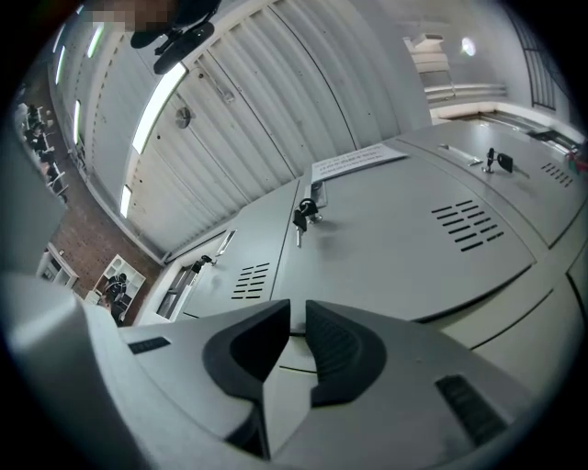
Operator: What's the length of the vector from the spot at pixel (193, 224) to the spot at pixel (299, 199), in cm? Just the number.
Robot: 276.2
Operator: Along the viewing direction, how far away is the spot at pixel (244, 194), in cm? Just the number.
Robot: 176.1
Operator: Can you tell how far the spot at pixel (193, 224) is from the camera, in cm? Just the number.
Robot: 230.9
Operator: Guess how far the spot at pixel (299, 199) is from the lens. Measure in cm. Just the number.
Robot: 33.4
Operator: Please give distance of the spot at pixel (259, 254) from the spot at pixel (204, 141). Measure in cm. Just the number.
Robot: 181.2
